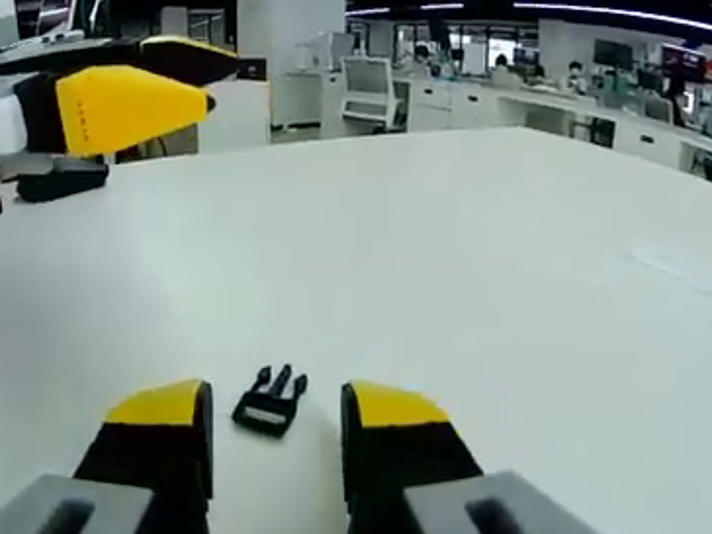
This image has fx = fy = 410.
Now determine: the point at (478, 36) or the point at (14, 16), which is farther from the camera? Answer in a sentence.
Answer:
Of the point at (478, 36) and the point at (14, 16), the more remote from the camera is the point at (478, 36).
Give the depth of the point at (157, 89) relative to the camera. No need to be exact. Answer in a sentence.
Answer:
The point at (157, 89) has a depth from the camera of 11 cm.
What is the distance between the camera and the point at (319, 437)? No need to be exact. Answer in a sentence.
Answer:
Seen from the camera, the point at (319, 437) lies at a depth of 13 cm.
